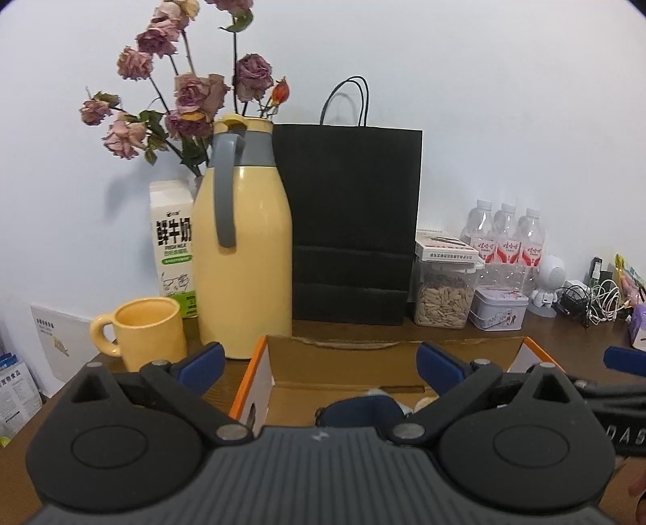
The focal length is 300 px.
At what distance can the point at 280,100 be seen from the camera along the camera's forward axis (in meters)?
0.328

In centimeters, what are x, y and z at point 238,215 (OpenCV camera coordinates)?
(-9.4, -6.3, 33.2)

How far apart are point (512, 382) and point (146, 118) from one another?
22.18 inches

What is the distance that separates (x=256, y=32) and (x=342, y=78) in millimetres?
214

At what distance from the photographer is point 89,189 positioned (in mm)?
595

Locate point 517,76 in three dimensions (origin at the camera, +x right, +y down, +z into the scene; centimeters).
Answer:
(42.6, -42.1, 44.9)

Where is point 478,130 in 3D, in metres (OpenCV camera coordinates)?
(0.317, -0.283, 0.502)

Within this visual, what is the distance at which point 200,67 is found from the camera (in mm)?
497

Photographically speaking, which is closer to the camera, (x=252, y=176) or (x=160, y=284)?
(x=252, y=176)

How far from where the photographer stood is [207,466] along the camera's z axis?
0.046m

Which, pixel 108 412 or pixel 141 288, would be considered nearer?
pixel 108 412

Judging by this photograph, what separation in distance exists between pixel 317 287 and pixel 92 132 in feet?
2.310

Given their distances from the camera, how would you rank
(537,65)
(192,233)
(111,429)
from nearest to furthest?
(111,429) < (192,233) < (537,65)

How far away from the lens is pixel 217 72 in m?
0.501

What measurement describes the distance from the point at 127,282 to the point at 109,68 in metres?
0.578

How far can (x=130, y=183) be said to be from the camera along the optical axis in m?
0.585

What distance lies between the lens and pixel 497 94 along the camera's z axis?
472 millimetres

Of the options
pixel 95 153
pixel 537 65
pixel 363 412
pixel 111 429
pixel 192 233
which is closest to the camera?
pixel 111 429

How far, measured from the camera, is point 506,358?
1.051 ft

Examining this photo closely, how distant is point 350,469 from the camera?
48mm

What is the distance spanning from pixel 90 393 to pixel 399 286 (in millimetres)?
463

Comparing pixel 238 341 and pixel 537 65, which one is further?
pixel 537 65

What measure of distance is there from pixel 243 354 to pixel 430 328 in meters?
0.313
